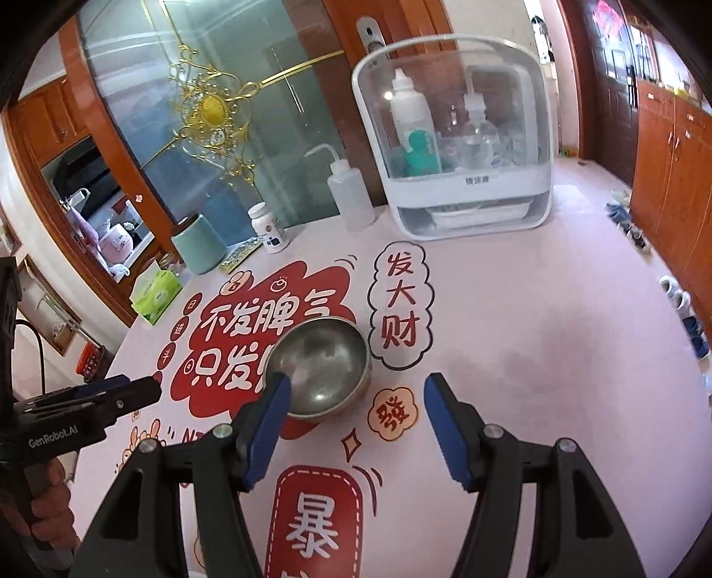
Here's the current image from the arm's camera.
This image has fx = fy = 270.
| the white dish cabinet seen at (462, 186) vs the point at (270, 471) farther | the white dish cabinet seen at (462, 186) |
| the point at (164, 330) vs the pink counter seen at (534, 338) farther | the point at (164, 330) |
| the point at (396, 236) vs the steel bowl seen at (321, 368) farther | the point at (396, 236) |
